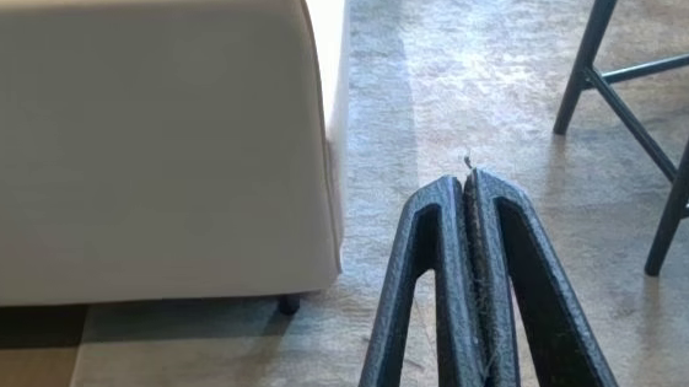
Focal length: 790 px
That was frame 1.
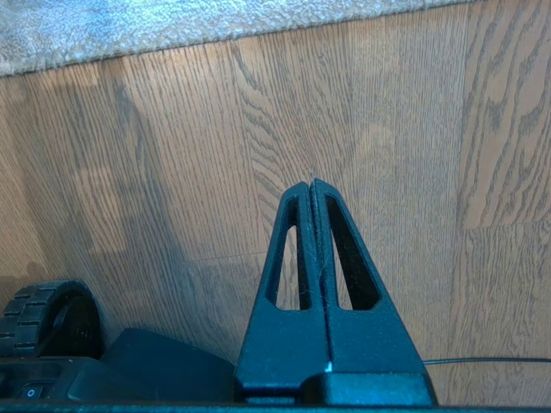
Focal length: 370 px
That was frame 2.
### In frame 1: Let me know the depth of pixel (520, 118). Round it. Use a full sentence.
The camera sees pixel (520, 118) at a depth of 1.6 metres.

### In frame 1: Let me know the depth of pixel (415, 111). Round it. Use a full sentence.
The picture puts pixel (415, 111) at a depth of 1.6 metres.

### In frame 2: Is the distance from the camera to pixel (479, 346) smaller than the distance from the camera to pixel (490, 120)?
no

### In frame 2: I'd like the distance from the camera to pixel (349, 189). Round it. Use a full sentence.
The estimated depth of pixel (349, 189) from the camera is 0.5 metres.

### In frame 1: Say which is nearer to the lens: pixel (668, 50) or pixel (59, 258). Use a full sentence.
Between pixel (668, 50) and pixel (59, 258), the lens is nearest to pixel (59, 258).

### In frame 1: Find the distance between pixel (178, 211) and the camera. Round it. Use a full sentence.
Measured from the camera, pixel (178, 211) is 1.0 metres away.

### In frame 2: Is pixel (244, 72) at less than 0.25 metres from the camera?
no

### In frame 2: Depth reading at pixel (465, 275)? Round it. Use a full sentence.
The estimated depth of pixel (465, 275) from the camera is 0.5 metres.

